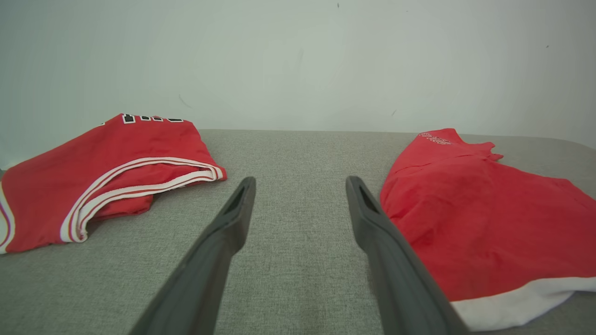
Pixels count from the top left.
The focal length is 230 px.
- From where this photo was taken, how far away is pixel (304, 319)? Reply in plain English.
- It's roughly 162mm from the lens.
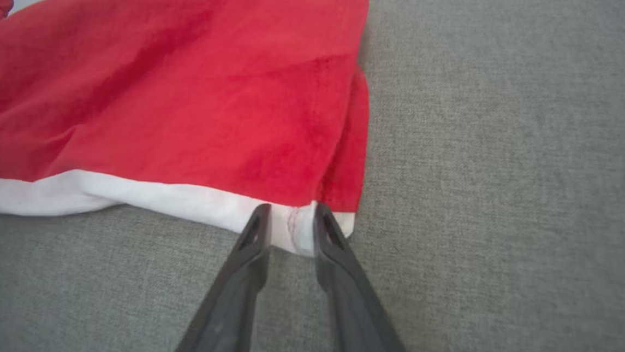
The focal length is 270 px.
- From where this photo was taken, how far away is pixel (530, 169)? Reply in plain English.
- It's roughly 100mm from the lens.
